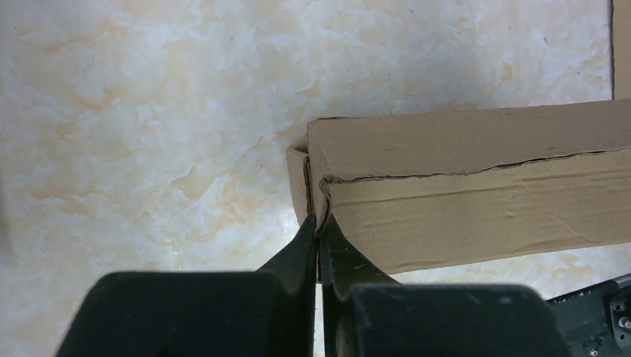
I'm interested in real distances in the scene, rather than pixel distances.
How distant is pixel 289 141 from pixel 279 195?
0.055 m

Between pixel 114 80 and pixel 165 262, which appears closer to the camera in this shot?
pixel 114 80

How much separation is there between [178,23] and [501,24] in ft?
1.077

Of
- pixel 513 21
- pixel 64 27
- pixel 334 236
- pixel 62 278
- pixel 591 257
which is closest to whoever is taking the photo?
pixel 334 236

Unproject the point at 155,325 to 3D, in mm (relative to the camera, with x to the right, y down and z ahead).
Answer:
(-16, 14, 31)

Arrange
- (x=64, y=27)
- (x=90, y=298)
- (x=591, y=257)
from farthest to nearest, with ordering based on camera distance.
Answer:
(x=591, y=257)
(x=64, y=27)
(x=90, y=298)

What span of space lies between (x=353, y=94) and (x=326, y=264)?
263 mm

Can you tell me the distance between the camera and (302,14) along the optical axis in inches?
12.22

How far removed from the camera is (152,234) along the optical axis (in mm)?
315

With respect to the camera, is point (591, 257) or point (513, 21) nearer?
point (513, 21)

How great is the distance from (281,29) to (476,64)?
208mm

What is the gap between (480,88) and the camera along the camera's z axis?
1.130 feet

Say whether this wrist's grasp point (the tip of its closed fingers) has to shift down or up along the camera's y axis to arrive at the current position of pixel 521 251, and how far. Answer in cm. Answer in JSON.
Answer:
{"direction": "down", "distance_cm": 1.9}

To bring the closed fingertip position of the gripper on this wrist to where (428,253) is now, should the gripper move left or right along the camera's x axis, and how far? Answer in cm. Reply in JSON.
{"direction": "right", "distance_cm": 5.4}

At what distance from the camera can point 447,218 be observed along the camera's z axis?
0.156 meters

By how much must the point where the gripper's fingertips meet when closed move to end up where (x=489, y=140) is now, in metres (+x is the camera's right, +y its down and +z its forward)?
(0.084, -0.038, 0.009)

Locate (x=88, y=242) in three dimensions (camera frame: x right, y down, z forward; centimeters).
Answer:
(-22.5, 6.2, 30.8)

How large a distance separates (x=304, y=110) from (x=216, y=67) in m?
0.093

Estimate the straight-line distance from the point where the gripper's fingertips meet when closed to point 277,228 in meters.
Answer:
0.191

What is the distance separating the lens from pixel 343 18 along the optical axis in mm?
316

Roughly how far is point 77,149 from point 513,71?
450mm

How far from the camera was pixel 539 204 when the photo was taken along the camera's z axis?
0.530 feet

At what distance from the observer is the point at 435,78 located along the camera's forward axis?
1.103 feet

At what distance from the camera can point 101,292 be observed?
1.32 inches

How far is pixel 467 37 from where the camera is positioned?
1.102ft

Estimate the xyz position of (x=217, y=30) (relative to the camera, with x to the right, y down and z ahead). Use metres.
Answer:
(-0.097, -0.140, 0.301)
